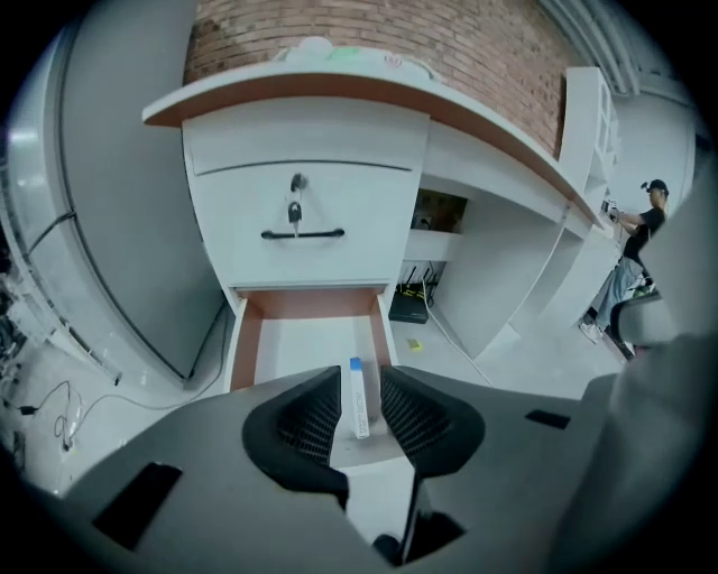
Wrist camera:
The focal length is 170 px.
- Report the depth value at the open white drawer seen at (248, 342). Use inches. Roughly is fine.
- 12 inches
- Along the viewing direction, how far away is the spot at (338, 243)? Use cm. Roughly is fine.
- 25 centimeters
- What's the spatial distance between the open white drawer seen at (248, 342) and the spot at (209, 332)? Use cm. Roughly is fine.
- 64 centimeters
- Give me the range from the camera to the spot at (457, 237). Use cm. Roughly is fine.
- 75 centimeters
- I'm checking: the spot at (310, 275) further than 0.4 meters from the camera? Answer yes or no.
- no
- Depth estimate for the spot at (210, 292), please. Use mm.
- 708 millimeters
